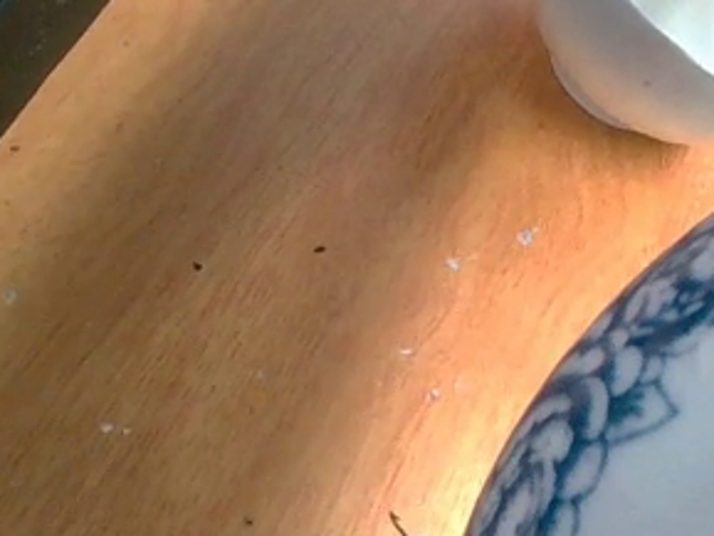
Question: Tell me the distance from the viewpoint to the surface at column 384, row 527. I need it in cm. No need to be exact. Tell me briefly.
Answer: The surface at column 384, row 527 has a depth from the camera of 24 centimetres.

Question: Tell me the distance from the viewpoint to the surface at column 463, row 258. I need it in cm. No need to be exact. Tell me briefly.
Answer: The surface at column 463, row 258 has a depth from the camera of 28 centimetres.

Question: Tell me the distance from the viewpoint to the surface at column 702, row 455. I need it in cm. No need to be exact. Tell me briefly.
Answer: The surface at column 702, row 455 has a depth from the camera of 5 centimetres.

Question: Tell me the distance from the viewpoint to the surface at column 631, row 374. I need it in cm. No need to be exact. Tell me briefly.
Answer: The surface at column 631, row 374 has a depth from the camera of 6 centimetres.

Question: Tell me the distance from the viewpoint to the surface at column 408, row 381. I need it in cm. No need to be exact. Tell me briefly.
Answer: The surface at column 408, row 381 has a depth from the camera of 26 centimetres.

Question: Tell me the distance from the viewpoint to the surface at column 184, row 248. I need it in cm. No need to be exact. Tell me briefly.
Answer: The surface at column 184, row 248 has a depth from the camera of 25 centimetres.

